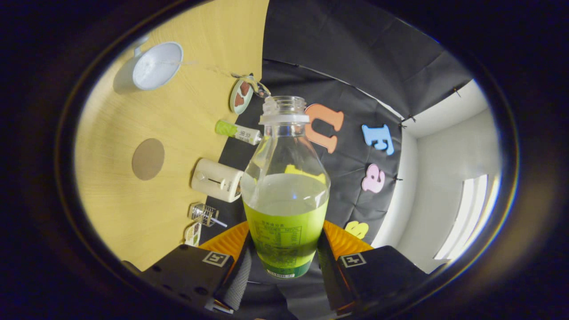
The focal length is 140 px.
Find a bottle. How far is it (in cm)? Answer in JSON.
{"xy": [285, 180], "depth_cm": 8.5}
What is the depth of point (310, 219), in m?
0.088
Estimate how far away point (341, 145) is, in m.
0.895
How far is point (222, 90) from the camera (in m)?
0.432
